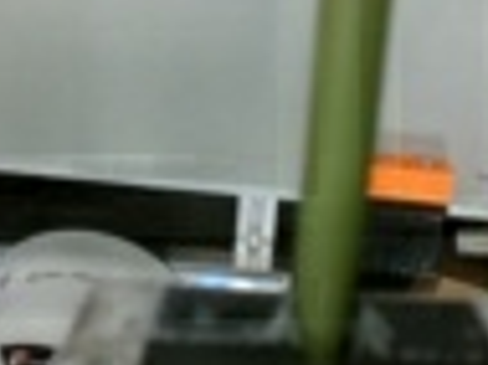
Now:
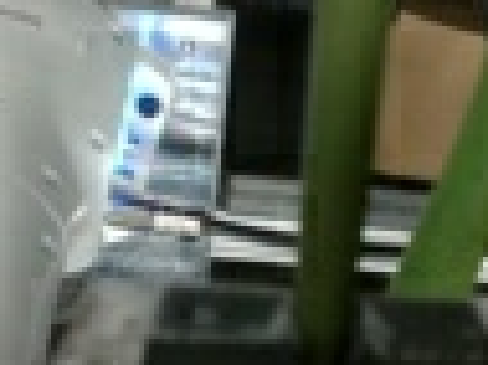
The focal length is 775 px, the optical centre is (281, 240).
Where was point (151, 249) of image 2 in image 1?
out of view
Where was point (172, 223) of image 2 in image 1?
out of view
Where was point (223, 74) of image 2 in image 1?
hidden
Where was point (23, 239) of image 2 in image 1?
out of view
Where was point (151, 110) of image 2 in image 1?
hidden
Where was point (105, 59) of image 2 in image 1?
hidden
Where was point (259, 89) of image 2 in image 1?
hidden
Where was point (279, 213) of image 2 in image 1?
out of view
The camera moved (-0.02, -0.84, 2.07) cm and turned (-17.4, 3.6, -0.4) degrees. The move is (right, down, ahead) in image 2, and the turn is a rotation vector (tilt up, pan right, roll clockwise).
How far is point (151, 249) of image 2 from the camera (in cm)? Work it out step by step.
Same point in image 1: out of view, so can't triangulate
Depth ≈ 55.7 cm
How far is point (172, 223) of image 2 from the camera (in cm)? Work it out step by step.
Same point in image 1: out of view, so can't triangulate
Depth ≈ 49.2 cm
